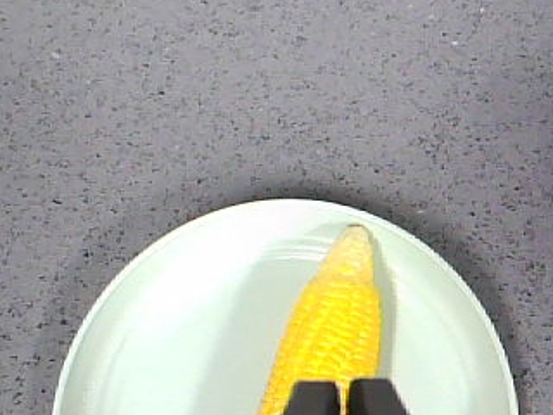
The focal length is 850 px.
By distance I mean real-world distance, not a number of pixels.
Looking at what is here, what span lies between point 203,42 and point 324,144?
8.7 centimetres

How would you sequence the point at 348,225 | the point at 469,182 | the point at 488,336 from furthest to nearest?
the point at 469,182
the point at 348,225
the point at 488,336

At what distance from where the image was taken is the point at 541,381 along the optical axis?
382mm

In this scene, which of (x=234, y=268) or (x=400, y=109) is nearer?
(x=234, y=268)

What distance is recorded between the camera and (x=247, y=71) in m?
0.451

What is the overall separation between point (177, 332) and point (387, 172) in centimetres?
13.0

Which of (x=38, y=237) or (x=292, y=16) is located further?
(x=292, y=16)

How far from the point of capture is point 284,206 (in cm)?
39.5

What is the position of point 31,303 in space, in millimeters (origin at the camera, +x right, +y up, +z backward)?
(-114, -45, -412)

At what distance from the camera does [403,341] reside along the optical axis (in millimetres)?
384

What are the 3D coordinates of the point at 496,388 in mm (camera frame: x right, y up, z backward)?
(95, -78, -361)

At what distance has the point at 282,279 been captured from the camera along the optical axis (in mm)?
399

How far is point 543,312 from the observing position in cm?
39.4

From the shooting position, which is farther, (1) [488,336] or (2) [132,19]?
(2) [132,19]

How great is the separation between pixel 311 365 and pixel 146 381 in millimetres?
81

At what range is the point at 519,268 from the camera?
1.320ft

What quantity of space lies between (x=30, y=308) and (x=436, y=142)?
21.2 centimetres

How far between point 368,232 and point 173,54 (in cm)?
14.9

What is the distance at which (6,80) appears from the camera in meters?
0.457

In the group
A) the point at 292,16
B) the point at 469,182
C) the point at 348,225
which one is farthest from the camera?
the point at 292,16

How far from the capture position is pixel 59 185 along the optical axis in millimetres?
433

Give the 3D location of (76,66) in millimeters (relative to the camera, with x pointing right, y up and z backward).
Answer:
(-103, 73, -457)

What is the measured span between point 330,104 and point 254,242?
89mm
